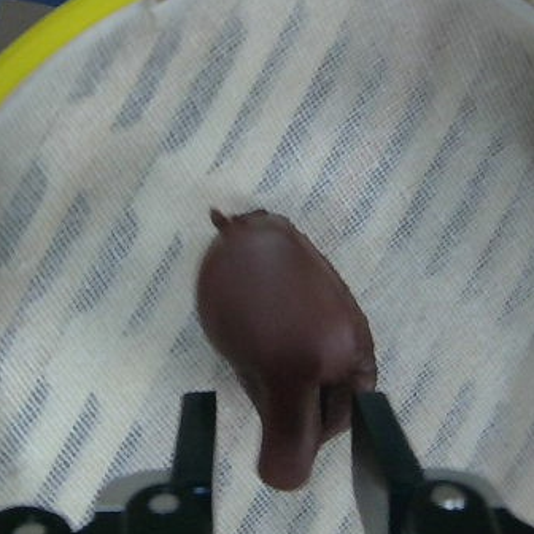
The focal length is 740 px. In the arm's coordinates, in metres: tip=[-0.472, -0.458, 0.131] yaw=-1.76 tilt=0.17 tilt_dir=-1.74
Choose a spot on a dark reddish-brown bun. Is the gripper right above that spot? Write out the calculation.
Dark reddish-brown bun: pixel (280, 325)
Where the gripper would land: (270, 414)
Gap right in the picture ≈ 0.002 m
Gap up in the picture ≈ 0.022 m
Picture right, in the arm's axes = (cos(yaw), sin(yaw)) = (cos(-1.76), sin(-1.76)) = (-0.188, -0.982)
Picture up, in the arm's axes = (-sin(yaw), cos(yaw)) = (0.982, -0.188)
Move = gap right · picture right + gap up · picture up = 0.002 · (-0.188, -0.982) + 0.022 · (0.982, -0.188) = (0.021, -0.006) m
New position = tip + move = (-0.472, -0.458) + (0.021, -0.006) = (-0.451, -0.464) m
Distance to move = √(0.021² + (-0.006)²) = 0.022 m
Lined up (within 0.02 m)? 0.022 ≥ 0.02, so no
